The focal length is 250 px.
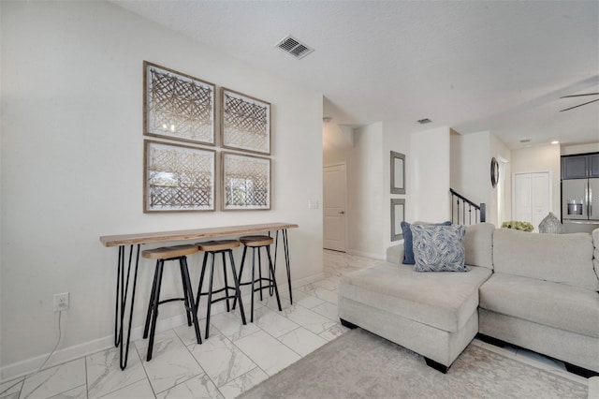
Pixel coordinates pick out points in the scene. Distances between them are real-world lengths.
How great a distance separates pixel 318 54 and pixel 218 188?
5.64ft

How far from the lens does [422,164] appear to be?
5469 mm

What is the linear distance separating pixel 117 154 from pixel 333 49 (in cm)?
217

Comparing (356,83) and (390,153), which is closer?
(356,83)

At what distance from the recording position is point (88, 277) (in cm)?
181

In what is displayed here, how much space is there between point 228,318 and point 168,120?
6.18 feet

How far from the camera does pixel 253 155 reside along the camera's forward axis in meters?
2.74

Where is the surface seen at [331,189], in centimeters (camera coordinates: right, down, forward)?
(72, -22, 556)

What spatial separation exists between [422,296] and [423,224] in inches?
46.8

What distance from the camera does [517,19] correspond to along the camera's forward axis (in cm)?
207

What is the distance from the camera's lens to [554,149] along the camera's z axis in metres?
6.55

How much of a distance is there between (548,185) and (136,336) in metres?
9.26

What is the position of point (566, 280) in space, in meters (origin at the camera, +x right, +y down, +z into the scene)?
(2.07, 0.63, 1.92)

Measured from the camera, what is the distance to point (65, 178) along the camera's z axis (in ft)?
5.68

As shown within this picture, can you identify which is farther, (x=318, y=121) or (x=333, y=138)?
(x=333, y=138)

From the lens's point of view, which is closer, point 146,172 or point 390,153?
point 146,172

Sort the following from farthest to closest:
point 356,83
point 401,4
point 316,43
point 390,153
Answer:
point 390,153, point 356,83, point 316,43, point 401,4

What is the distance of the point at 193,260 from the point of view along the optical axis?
7.66 feet

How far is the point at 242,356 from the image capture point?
5.80 ft

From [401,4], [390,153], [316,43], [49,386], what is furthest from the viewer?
[390,153]

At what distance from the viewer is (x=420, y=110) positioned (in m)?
4.14

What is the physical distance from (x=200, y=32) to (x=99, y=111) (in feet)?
3.68

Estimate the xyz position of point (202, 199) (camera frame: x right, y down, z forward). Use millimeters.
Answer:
(-915, 4, 2348)
